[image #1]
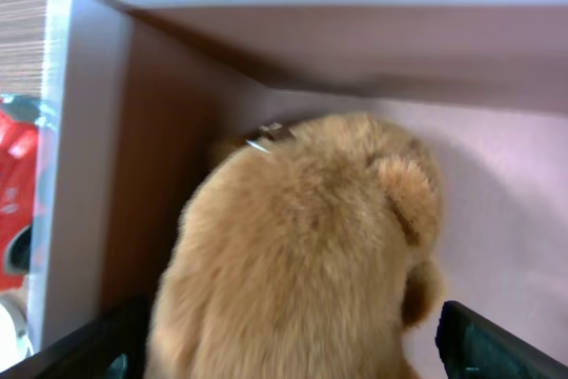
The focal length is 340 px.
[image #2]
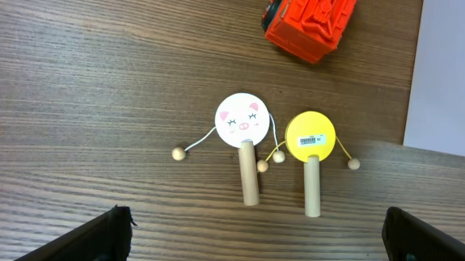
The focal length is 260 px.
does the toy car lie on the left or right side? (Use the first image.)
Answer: Left.
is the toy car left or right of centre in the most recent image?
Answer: Right.
